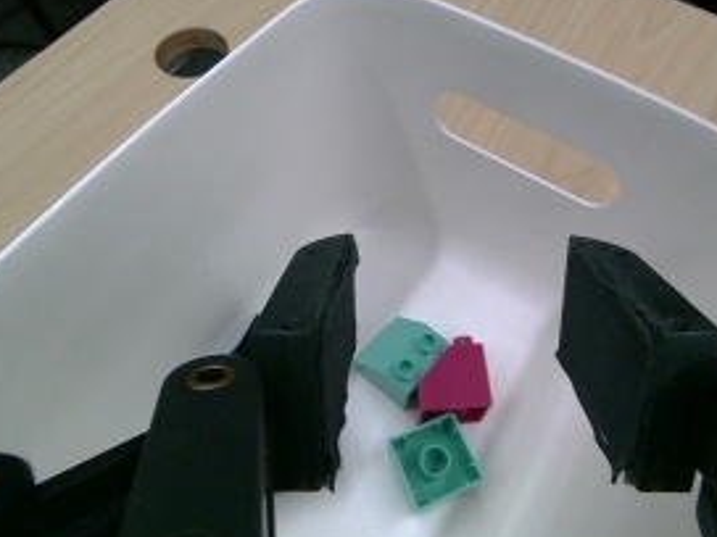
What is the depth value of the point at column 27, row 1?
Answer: Depth: 98.4 cm.
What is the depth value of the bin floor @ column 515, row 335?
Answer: Depth: 29.2 cm.
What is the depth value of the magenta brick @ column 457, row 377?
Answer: Depth: 25.3 cm.
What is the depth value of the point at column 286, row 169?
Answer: Depth: 25.0 cm.
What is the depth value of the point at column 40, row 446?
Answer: Depth: 20.4 cm.
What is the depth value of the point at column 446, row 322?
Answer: Depth: 29.6 cm.
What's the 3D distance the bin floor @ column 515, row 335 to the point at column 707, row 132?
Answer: About 14.7 cm, straight-line.
